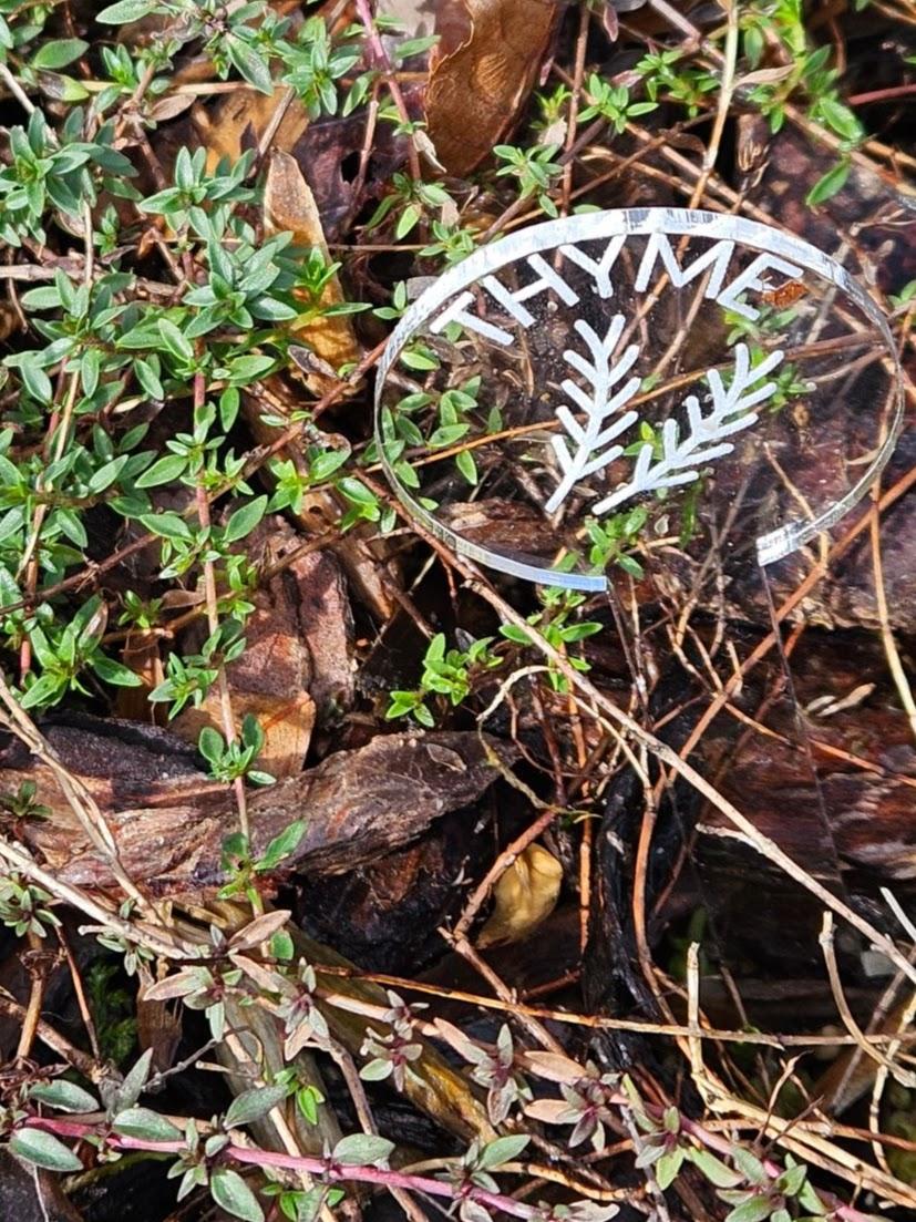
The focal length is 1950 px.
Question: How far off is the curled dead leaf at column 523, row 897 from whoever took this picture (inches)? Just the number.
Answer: 9.7

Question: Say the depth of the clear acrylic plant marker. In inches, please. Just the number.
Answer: 8.3

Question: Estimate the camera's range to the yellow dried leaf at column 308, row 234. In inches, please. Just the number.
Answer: 9.5

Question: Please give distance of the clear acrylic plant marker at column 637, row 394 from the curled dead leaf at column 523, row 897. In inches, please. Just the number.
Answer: 2.7

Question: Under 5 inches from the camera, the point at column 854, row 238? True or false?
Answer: false

